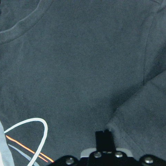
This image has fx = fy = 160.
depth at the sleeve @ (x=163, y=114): 17 cm
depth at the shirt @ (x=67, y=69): 20 cm
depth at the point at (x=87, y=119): 19 cm
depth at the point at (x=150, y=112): 17 cm
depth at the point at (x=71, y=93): 19 cm
